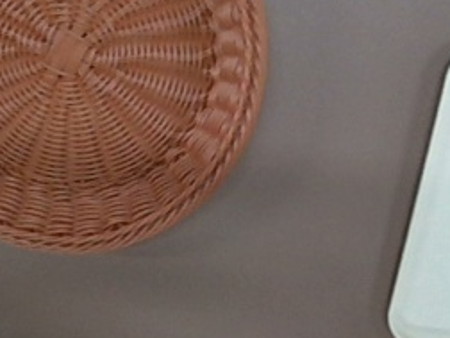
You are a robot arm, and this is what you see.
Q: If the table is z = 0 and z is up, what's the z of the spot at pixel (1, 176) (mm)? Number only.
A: 21
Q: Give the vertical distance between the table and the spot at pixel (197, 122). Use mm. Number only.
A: 24
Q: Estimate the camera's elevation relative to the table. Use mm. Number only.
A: 558
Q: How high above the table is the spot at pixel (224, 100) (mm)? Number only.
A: 39
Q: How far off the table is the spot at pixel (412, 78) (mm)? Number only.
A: 0
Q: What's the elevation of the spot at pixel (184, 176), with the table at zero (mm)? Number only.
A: 42
